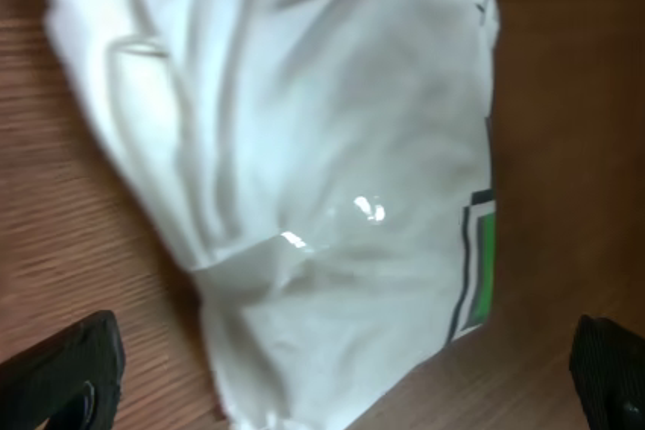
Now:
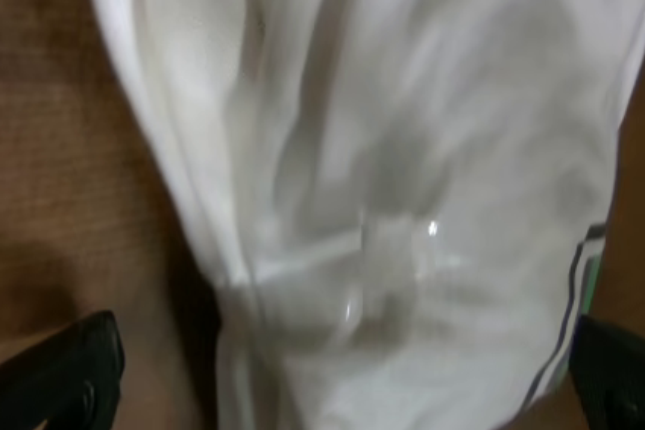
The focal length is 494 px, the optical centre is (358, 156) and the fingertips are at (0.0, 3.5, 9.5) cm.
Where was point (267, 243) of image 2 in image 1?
[217, 238]
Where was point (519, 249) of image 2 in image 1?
[406, 217]
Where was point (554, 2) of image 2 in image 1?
[394, 44]
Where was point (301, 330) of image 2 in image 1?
[248, 289]
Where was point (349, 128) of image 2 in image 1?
[252, 159]
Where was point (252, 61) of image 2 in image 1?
[185, 131]
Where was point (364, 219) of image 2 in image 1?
[278, 214]
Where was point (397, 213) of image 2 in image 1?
[301, 205]
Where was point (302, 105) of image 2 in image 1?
[219, 151]
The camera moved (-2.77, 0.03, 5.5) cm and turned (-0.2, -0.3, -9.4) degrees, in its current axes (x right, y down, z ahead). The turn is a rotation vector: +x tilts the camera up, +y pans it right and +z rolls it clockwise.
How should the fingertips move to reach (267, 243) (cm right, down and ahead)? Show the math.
Same point in image 1: (217, 238)
Lens distortion: small
Without the rotation = (217, 238) rotated by (0.2, 0.3, 9.4) degrees = (209, 212)
Parallax in x = 209 - 267 = -58 px
Pixels from centre = 209 - 358 = -149 px
Depth = (focal length * move right - pixels from centre * move ahead) / parallax = (494 * (-2.77) - (-149) * 5.5) / (-58) = (-1368.38 - (-819.5)) / (-58) = -548.88 / (-58) = 9.5 cm
Right of the camera = (x - centre x) * depth / focal length = (267 - 358) * 9.5 / 494 = -1.8 cm
Down from the camera = (y - centre y) * depth / focal length = (243 - 156) * 9.5 / 494 = 1.7 cm
Offset = (right, down, depth) - fingertips = (-1.8, 1.7, 9.5) - (0.0, 3.5, 9.5) = (-1.8, -1.8, 0.0) cm
Is that point where the fingertips would close? maybe
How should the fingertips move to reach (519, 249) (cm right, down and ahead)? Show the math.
Same point in image 1: (406, 217)
Lens distortion: small
Without the rotation = (406, 217) rotated by (0.2, 0.3, 9.4) degrees = (398, 223)
Parallax in x = 398 - 519 = -121 px
Pixels from centre = 398 - 358 = 40 px
Depth = (focal length * move right - pixels from centre * move ahead) / parallax = (494 * (-2.77) - 40 * 5.5) / (-121) = (-1368.38 - 220) / (-121) = -1588.38 / (-121) = 13.1 cm
Right of the camera = (x - centre x) * depth / focal length = (519 - 358) * 13.1 / 494 = 4.3 cm
Down from the camera = (y - centre y) * depth / focal length = (249 - 156) * 13.1 / 494 = 2.5 cm
Offset = (right, down, depth) - fingertips = (4.3, 2.5, 13.1) - (0.0, 3.5, 9.5) = (4.3, -1.0, 3.6) cm
Is that point where the fingertips would close? no
